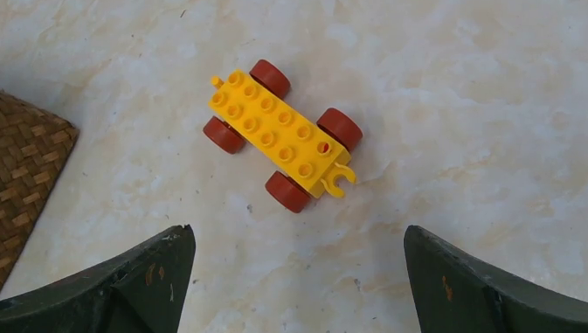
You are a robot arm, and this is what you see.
the point at (287,320) observed depth: 218 mm
sensor-to-point at (229,317) distance: 232 mm
point-to-point distance the point at (229,317)–the point at (391,307): 100 mm
farther one between the point at (405,5) and the point at (391,307): the point at (405,5)
the point at (134,218) range from camera: 281 mm
the point at (128,88)/the point at (107,264) farther from lens: the point at (128,88)
d(the point at (405,5), the point at (287,320)): 214 mm
